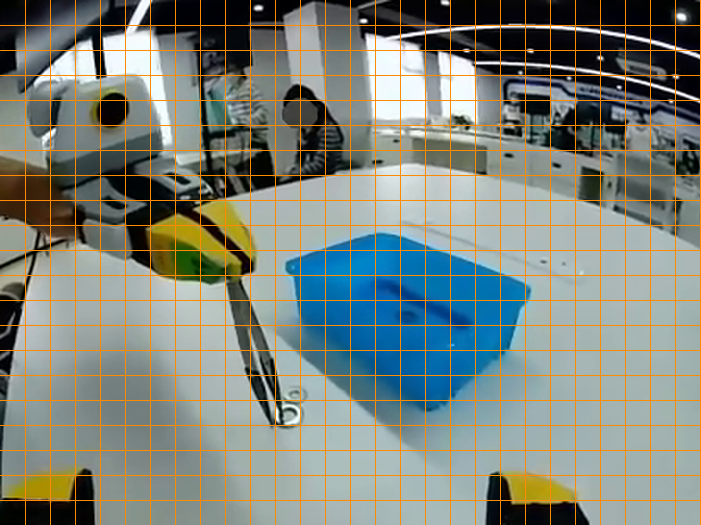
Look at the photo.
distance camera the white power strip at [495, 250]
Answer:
45.9 cm.
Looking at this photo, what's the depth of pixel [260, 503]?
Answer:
14.4 cm.
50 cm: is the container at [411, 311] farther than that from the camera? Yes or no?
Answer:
No.
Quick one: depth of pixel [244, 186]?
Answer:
241.1 cm.
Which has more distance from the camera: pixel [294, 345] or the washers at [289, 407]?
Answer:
Pixel [294, 345].
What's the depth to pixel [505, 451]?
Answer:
17.3 cm.
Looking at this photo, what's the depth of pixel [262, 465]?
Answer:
16.8 cm.
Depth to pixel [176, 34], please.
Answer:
351.9 cm.
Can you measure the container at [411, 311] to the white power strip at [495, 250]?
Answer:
21.3 cm.
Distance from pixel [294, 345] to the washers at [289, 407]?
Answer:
7.0 cm.
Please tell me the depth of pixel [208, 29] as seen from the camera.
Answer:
161.7 cm.
